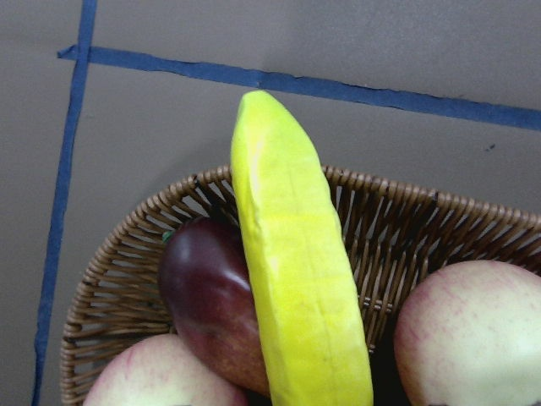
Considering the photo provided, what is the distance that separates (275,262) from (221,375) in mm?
75

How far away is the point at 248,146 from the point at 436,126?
118 mm

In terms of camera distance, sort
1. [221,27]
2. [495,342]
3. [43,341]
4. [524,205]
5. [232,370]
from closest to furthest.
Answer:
[495,342] → [232,370] → [524,205] → [221,27] → [43,341]

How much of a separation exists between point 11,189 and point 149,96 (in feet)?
0.375

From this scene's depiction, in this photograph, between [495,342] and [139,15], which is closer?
[495,342]

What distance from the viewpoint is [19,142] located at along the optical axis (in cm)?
25.3

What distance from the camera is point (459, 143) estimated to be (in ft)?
0.679

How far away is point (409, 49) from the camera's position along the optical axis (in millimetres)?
208

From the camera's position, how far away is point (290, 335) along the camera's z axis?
133 mm

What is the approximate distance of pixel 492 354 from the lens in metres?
0.137

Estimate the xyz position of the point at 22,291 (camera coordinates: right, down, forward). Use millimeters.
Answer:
(-166, 60, 260)

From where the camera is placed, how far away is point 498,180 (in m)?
0.205

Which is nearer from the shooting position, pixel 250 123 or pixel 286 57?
pixel 250 123

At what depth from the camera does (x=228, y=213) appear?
0.203 meters

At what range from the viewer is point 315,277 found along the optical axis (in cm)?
13.5

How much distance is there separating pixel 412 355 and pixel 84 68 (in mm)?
240

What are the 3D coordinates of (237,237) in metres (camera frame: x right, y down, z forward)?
(-0.016, 0.017, 0.183)

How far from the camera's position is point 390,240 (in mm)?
202

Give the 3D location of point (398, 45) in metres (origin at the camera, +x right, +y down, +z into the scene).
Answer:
(0.068, -0.084, 0.209)

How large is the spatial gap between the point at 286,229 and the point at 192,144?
0.383 ft

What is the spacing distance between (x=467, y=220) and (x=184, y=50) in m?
0.178

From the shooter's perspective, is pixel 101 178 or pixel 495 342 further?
pixel 101 178

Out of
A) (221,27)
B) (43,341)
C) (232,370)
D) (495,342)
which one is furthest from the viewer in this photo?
(43,341)
